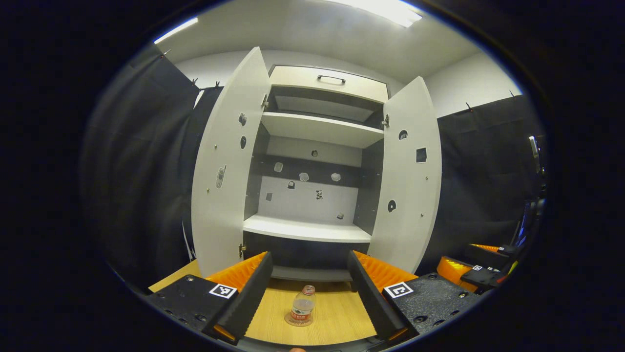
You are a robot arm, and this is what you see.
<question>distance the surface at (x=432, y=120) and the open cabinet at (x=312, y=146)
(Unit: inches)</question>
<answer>23 inches.</answer>
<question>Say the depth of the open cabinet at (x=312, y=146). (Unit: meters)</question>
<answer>0.79 meters.</answer>
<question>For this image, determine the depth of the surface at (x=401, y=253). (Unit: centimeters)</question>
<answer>32 centimeters.</answer>
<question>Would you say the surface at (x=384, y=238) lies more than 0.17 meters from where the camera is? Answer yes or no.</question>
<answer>Yes.</answer>
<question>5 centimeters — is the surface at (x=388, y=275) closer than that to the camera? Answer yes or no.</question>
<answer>No.</answer>
